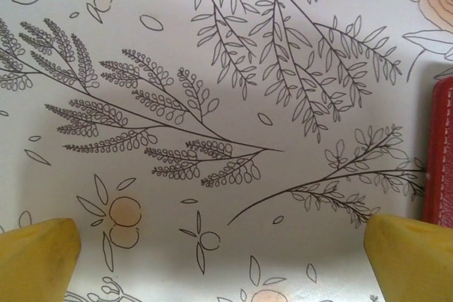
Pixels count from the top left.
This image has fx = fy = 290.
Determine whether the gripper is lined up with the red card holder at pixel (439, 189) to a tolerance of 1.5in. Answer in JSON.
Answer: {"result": false}
